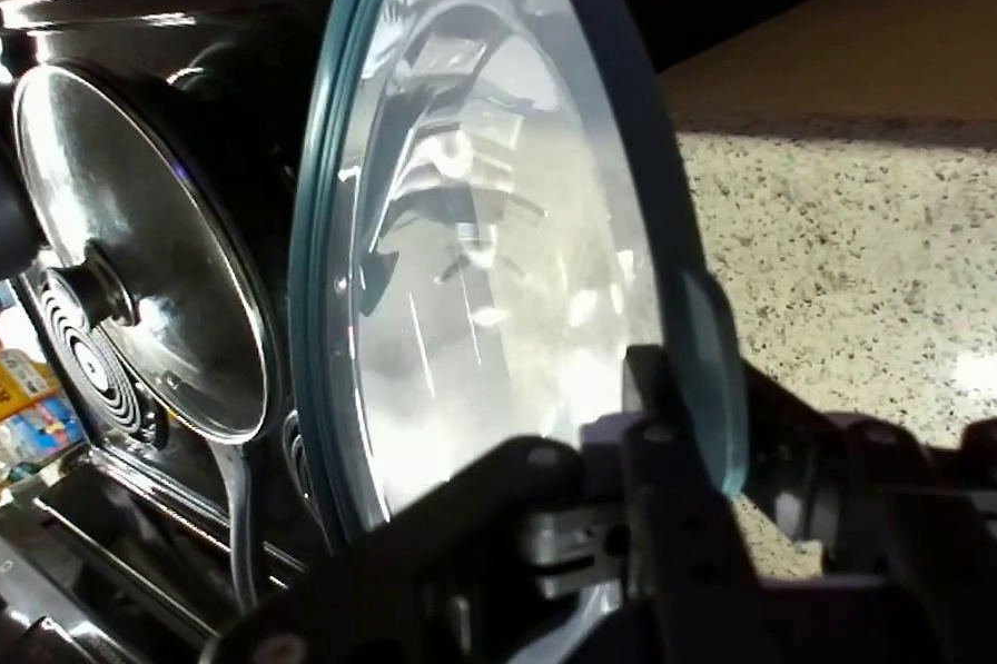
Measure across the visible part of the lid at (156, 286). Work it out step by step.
True size ~ 26.2 cm
Opposite edges: (32, 69), (244, 439)
Size in pixels = sqrt((244 - 32)**2 + (439 - 69)**2) = 426 px
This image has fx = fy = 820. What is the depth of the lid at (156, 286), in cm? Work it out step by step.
Distance = focal length * true size / size in pixels = 820 * 26.2 / 426 = 50.4 cm
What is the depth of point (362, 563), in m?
0.10
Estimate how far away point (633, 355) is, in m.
0.16
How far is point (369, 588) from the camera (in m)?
0.09
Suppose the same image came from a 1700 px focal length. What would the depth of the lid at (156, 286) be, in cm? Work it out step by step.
Distance = focal length * true size / size in pixels = 1700 * 26.2 / 426 = 104.6 cm
